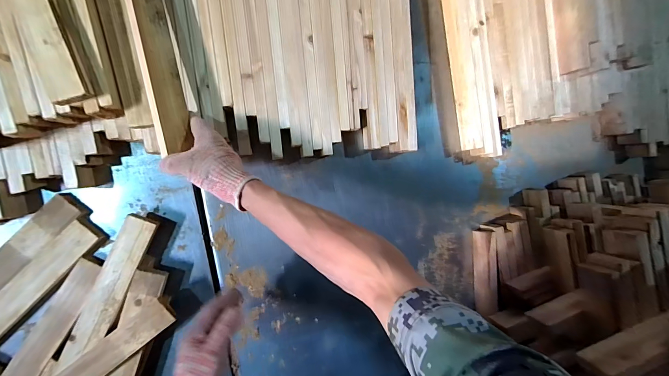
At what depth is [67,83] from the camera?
416mm

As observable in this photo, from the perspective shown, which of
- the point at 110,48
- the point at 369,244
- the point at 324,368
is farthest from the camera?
the point at 324,368

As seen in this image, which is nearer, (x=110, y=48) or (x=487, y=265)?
(x=110, y=48)

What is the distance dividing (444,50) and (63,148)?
0.71 meters

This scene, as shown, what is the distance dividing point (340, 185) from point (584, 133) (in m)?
0.54

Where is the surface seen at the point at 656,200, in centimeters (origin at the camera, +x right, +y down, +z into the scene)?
(65.8, 2.6, 61.6)

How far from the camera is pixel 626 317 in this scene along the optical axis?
0.43 meters

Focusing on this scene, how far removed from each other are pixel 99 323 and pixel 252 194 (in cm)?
37.1

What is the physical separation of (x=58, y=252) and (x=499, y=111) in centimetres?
83.4

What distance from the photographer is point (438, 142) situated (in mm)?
624

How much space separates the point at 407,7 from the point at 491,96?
23.3 centimetres

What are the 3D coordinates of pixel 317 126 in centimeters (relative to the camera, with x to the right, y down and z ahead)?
(-3.1, -11.0, 54.3)

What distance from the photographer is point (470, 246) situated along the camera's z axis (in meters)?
0.66

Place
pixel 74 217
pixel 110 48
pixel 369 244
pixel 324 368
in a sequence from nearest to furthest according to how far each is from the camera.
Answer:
pixel 369 244 < pixel 110 48 < pixel 74 217 < pixel 324 368

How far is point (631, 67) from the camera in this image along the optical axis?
0.62 m

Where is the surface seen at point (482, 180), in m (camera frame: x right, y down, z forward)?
(0.319, -0.016, 0.649)

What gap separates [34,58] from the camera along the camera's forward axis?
0.41 m

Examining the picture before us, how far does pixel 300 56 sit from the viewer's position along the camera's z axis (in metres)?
0.53

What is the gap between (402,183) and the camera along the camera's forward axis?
62.7cm

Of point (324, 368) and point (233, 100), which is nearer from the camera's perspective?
point (233, 100)

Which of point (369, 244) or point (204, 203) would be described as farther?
point (204, 203)

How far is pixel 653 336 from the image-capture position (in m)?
0.37

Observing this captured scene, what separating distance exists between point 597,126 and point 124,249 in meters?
1.00
